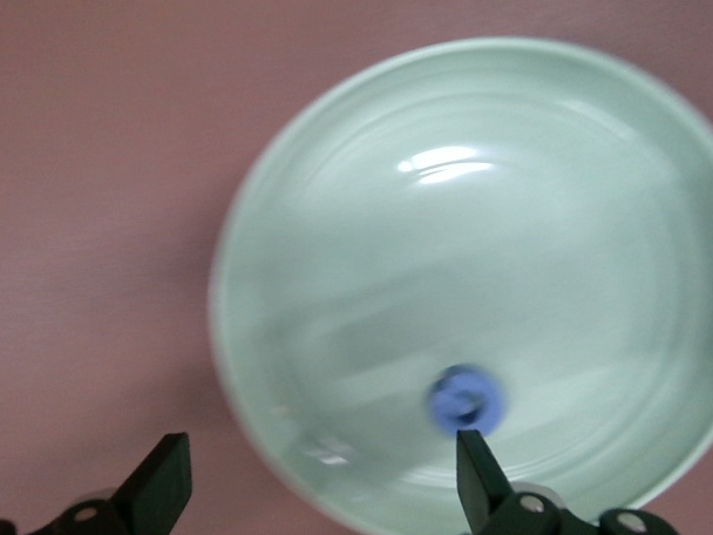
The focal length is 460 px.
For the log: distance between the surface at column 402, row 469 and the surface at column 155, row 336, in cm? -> I get 12.6 centimeters.
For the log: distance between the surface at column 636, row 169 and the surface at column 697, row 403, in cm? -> I get 9.0 centimeters.
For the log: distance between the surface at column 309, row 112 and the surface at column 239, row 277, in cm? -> I get 6.7 centimeters.
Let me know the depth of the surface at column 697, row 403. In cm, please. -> 16.9 centimeters, roughly.
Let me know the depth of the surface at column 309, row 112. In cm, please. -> I'd say 15.4 centimeters.
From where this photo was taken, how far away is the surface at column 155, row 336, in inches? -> Maybe 8.0 inches.
